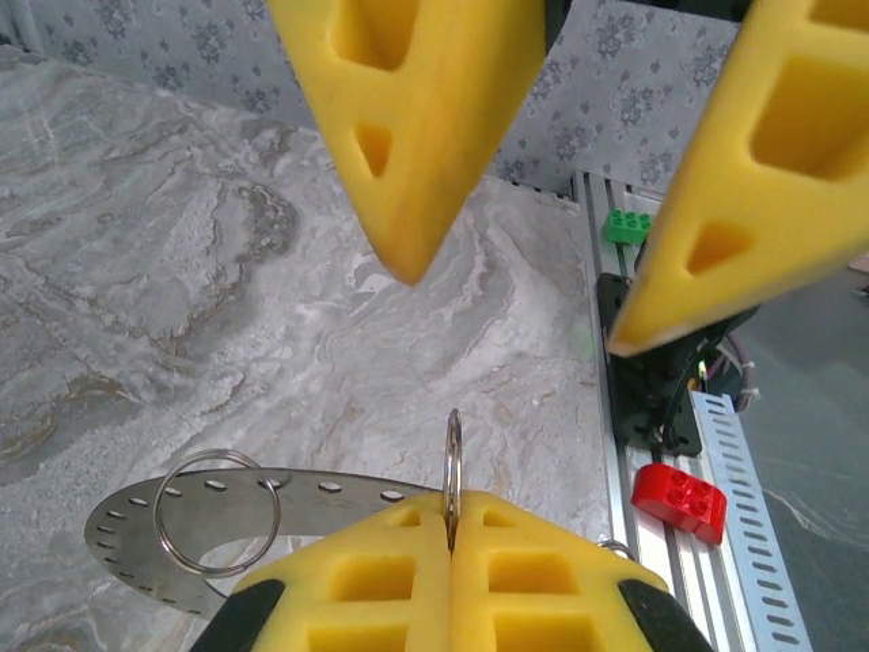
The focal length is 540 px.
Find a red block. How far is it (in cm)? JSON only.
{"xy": [676, 499], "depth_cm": 36.2}
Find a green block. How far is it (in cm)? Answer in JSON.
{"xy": [627, 224], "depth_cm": 59.5}
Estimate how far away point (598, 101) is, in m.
0.63
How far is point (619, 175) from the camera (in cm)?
69.4
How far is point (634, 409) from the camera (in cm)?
42.6
